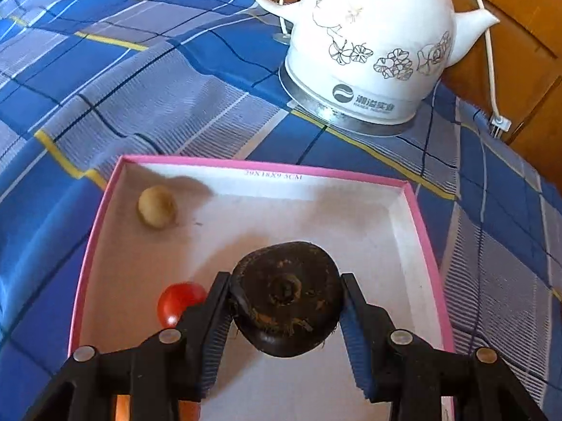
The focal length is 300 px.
**Give me the depth of the dark round fruit @ column 285, row 287. Reply in plain English.**
Close to 3.9 in.

**Q: distance between the dark round fruit @ column 285, row 287 and the white ceramic kettle @ column 378, row 29? Reply in plain English.**
~7.6 in

**Before I do anything, I need to know how wide the dark round fruit @ column 285, row 287 is. Reply in plain English.**
That'd be about 1.5 in.

**Estimate depth: the white ceramic kettle. Reply in plain English.**
It's about 7.3 in away.

